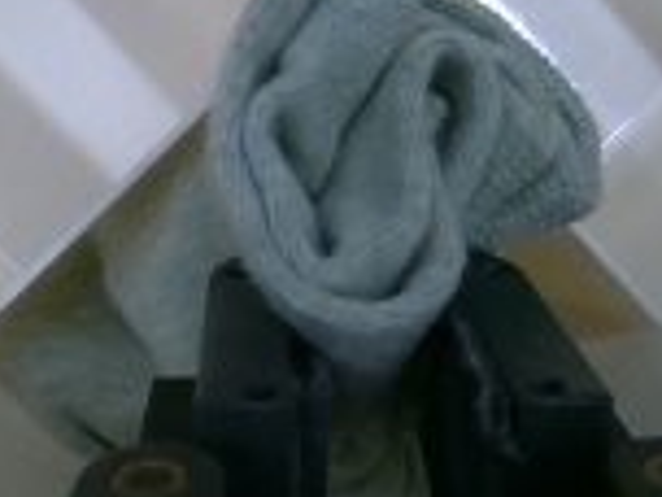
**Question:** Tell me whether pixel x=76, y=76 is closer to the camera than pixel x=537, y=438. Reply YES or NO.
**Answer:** NO

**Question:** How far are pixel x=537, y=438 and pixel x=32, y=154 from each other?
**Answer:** I get 104 mm.

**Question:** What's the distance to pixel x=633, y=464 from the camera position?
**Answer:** Approximately 69 mm.

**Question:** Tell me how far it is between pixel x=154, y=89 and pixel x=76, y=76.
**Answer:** It comes to 13 mm.

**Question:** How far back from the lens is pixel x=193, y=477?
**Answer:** That's 66 mm.

